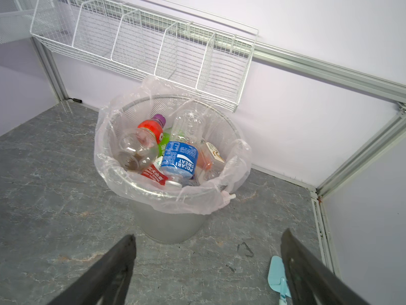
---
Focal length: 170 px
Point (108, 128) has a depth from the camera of 0.31 m.
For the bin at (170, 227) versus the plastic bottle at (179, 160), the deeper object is the bin.
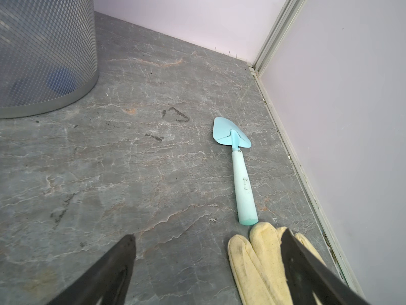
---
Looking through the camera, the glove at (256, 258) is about 0.21 m away.
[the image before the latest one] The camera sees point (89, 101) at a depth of 0.78 m.
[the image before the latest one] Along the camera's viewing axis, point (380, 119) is 0.48 m out.
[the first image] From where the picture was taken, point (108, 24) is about 0.53 m away.
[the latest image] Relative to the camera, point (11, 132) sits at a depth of 0.21 m.
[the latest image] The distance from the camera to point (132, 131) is 0.26 m.
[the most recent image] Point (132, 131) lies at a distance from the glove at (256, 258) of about 0.24 m.
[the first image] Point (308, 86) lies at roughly 0.48 m from the camera.
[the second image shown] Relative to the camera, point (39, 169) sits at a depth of 0.20 m.
